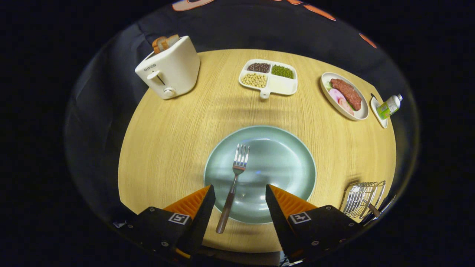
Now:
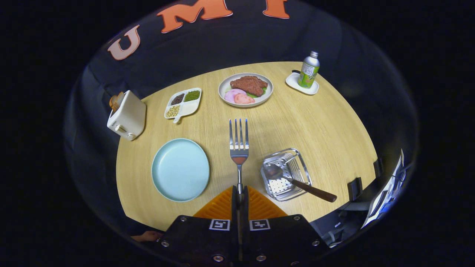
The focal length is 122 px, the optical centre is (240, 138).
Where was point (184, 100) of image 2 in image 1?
[271, 72]
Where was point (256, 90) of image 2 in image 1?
[356, 103]
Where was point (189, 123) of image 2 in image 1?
[280, 106]
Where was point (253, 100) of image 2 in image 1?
[353, 113]
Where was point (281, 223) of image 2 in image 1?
on the gripper
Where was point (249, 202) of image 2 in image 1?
on the gripper
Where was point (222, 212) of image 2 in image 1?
on the gripper
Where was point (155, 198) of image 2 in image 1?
hidden
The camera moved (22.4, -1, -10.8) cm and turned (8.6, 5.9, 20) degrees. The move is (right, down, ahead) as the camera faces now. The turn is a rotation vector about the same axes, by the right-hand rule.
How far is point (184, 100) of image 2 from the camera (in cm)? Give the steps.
Same point in image 1: (271, 72)
Lens distortion: too large to triangulate
Depth by eye ~ 45.2 cm
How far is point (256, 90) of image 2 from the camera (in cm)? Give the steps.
Same point in image 1: (356, 103)
Lens distortion: too large to triangulate
Depth by eye ~ 39.5 cm
